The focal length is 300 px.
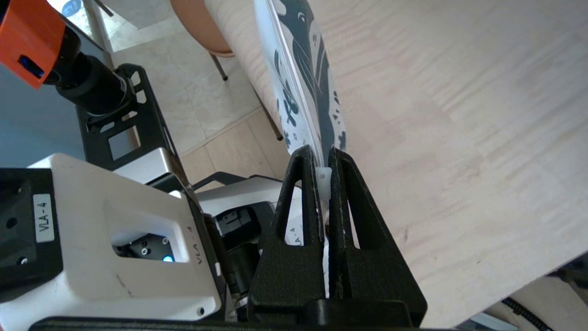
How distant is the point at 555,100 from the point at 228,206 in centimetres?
76.1

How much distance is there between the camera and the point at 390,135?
26.1cm

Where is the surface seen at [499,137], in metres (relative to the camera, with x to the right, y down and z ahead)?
(0.165, -0.023, 0.239)

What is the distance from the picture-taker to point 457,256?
0.215 metres

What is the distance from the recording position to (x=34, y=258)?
8.19 inches

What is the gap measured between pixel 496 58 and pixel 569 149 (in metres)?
0.097

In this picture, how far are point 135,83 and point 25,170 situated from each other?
0.408 m

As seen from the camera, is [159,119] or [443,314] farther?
[159,119]

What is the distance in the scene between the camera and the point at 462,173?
0.771ft

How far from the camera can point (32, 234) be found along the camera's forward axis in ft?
0.704

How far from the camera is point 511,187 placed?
0.223 meters

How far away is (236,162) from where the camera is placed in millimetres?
1202

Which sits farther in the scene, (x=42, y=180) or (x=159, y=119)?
(x=159, y=119)

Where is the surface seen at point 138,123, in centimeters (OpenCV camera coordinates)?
(-29.7, -7.9, 54.8)

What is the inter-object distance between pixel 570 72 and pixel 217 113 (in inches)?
48.14

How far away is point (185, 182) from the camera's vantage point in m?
0.517

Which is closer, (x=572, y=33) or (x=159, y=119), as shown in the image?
(x=572, y=33)
